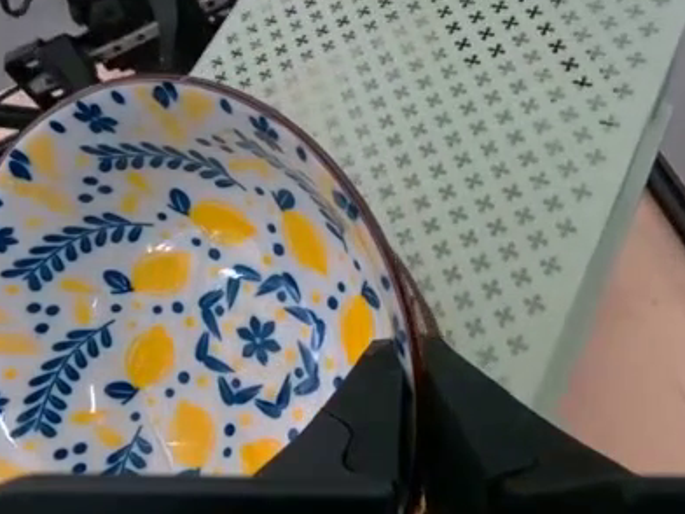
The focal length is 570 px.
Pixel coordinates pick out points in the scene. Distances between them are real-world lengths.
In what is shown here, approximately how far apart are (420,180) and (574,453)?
18.4cm

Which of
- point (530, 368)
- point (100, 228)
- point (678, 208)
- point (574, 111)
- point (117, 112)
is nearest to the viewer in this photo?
point (117, 112)

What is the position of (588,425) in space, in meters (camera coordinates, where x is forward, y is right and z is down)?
(0.447, 0.196, 0.135)

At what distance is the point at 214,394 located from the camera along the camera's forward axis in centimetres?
15.1

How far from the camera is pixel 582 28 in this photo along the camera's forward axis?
0.808 ft

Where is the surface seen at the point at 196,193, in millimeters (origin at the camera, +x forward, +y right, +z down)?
(148, -38, -17)

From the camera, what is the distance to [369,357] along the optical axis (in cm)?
9.4

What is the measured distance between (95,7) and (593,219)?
405 mm

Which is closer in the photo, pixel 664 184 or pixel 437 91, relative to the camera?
pixel 437 91

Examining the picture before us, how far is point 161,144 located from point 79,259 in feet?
0.140

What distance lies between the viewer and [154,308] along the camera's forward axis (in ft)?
0.518

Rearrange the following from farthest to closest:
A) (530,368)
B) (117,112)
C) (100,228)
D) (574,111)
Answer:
(574,111) > (530,368) > (100,228) > (117,112)

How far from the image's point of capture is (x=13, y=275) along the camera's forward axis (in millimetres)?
146

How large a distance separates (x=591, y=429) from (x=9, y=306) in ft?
1.415

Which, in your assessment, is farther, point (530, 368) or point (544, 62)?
point (544, 62)

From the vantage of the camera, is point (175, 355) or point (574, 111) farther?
point (574, 111)

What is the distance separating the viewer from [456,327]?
204 millimetres

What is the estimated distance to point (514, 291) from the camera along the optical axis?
0.671 ft

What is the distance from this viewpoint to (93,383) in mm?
153

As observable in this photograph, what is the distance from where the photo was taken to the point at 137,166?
14.3 cm

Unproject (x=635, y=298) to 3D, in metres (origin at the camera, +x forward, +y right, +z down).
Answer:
(0.479, 0.249, 0.035)

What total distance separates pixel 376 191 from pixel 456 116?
1.90 inches

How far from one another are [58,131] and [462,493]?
0.120 metres
